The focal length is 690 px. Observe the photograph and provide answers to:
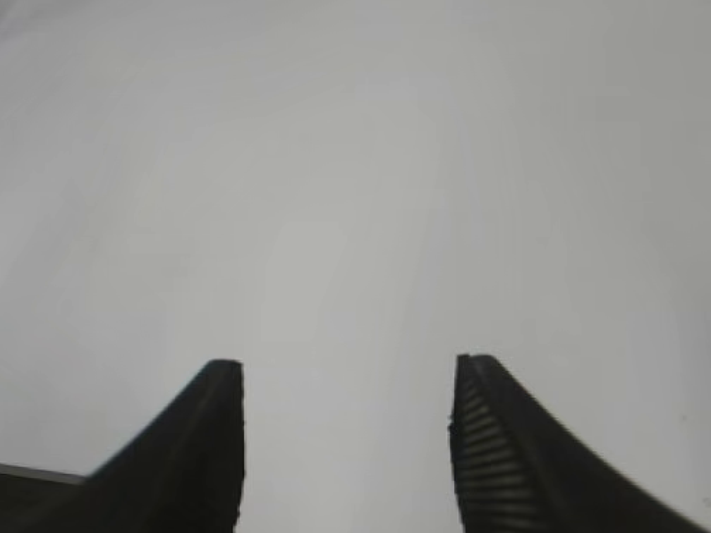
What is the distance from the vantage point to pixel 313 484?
346 millimetres

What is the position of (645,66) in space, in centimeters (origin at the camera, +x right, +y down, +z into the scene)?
(23.4, -16.1, 56.1)

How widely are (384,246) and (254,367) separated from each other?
116mm

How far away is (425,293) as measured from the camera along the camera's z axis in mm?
418

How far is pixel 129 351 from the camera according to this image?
384 mm

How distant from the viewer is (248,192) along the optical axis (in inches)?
18.09

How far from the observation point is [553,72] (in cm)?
55.2

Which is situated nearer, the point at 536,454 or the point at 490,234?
the point at 536,454

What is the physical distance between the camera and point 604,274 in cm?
43.3

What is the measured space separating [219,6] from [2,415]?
0.375m

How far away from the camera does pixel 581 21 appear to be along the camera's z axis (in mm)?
595

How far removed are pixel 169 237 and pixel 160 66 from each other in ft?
0.555

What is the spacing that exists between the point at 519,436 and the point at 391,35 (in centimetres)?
52.5

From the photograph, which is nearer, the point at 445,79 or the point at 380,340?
the point at 380,340

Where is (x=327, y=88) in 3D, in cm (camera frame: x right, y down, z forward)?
(-2.1, -13.6, 52.7)

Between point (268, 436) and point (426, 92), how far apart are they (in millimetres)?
296

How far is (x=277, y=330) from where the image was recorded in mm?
397

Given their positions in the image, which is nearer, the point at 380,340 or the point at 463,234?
the point at 380,340

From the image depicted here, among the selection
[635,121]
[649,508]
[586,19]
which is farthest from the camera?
[586,19]

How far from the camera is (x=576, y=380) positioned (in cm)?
38.8

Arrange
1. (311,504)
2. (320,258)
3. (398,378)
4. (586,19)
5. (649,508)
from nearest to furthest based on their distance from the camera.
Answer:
(649,508) < (311,504) < (398,378) < (320,258) < (586,19)

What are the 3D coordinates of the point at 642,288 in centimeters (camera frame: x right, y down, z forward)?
(17.7, 1.3, 42.8)

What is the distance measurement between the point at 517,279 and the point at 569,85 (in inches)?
7.93
